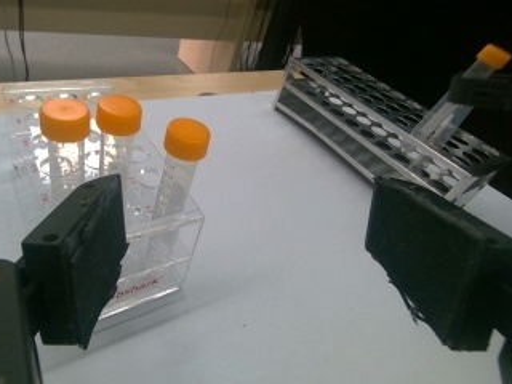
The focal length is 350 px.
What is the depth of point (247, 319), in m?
0.231
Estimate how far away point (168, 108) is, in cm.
41.3
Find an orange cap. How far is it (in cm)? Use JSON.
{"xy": [63, 112], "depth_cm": 14.8}
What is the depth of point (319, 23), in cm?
137.0
